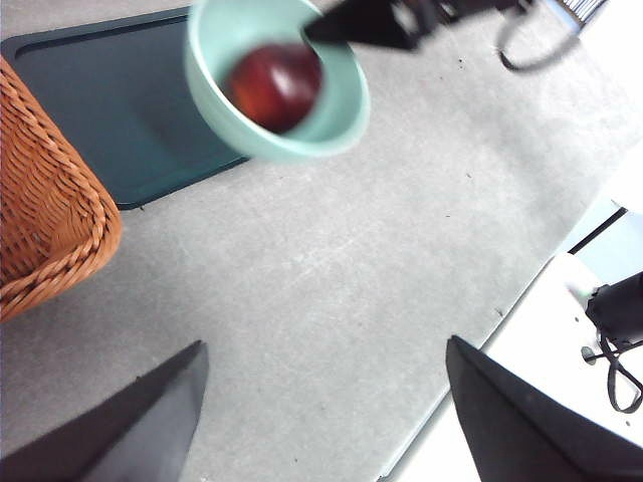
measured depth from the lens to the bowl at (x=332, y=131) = 33.5 centimetres
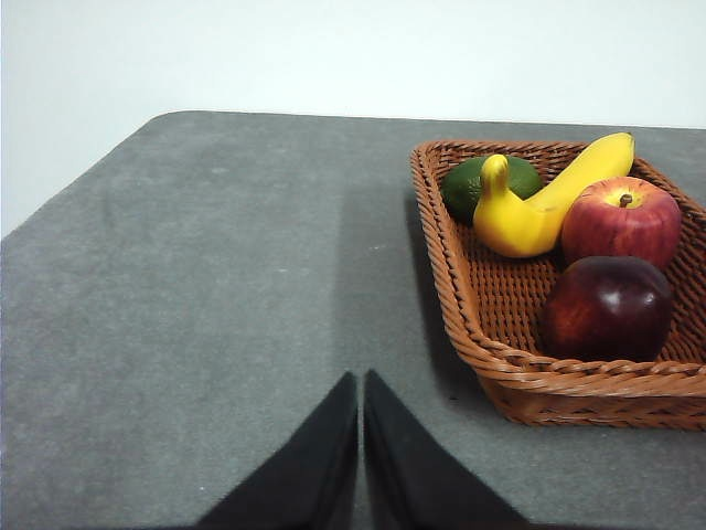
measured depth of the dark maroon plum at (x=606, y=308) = 25.2 centimetres
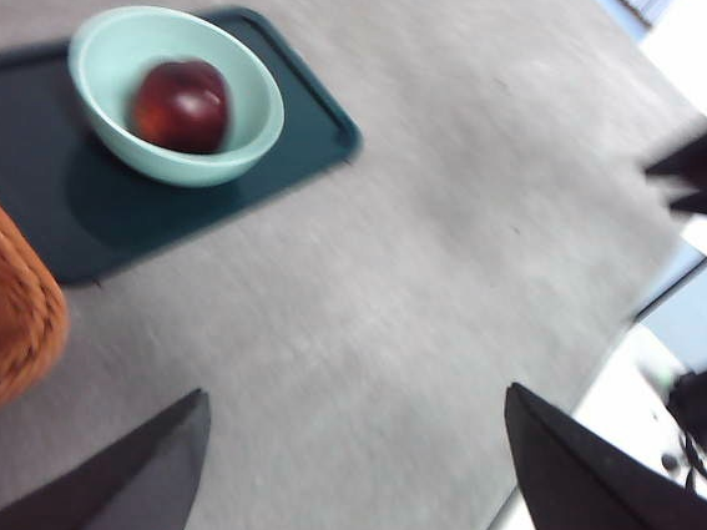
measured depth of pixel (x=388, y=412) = 36.7 centimetres
